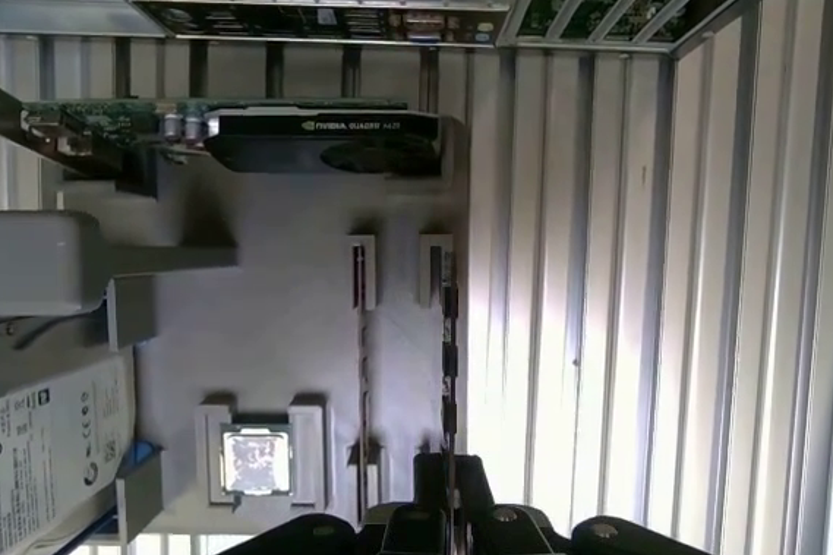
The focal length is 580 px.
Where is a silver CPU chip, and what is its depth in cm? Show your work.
Location: (255, 451)
Edge pixels: (256, 426), (256, 495)
Span in the image = 495 - 426 = 69 px
Real span ≈ 3.5 cm
Depth = focal length * real span / span in the image = 580 * 3.5 / 69 = 29.4 cm
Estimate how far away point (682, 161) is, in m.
0.289
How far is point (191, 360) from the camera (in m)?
0.294
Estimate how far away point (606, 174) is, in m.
0.289
